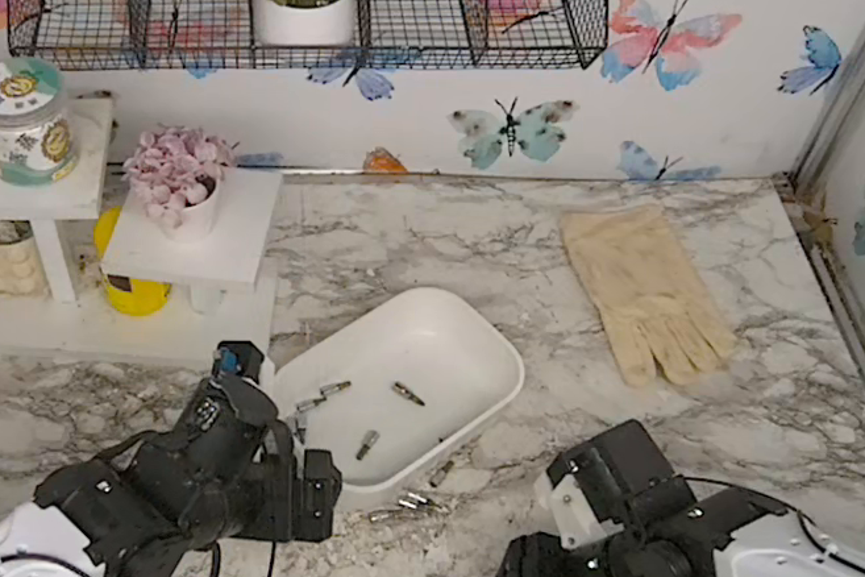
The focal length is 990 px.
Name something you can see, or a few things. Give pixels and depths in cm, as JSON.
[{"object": "yellow plastic bottle", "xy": [133, 298], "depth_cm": 105.2}, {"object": "white pot pink flowers", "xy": [178, 171], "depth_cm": 88.5}, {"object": "green lidded jar", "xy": [30, 132], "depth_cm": 85.9}, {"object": "cream bubble pot with succulent", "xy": [7, 253], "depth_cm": 105.2}, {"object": "white tiered wooden shelf", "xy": [71, 270], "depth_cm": 107.0}]
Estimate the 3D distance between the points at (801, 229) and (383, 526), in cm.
65.8
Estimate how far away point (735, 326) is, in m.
1.094
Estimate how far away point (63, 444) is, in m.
1.001
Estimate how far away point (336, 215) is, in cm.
120.3
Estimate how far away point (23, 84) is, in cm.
86.9
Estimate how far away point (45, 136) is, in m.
0.868
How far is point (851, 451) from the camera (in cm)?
99.7
